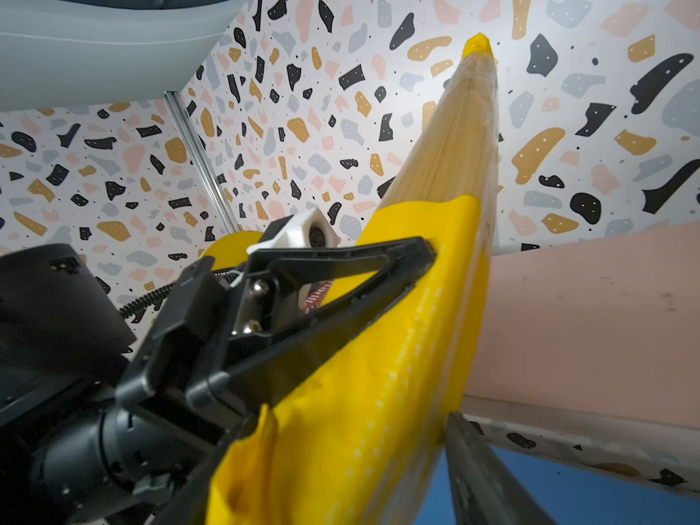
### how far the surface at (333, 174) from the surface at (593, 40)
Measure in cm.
It comes to 42.6 cm.

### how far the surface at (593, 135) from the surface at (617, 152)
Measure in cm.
It comes to 3.1 cm.

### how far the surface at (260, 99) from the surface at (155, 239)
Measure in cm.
It comes to 42.1 cm.

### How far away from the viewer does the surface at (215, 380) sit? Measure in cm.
9.2 cm from the camera.

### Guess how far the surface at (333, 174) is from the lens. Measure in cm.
Its depth is about 61.3 cm.

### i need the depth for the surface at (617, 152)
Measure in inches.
Close to 13.7 in.

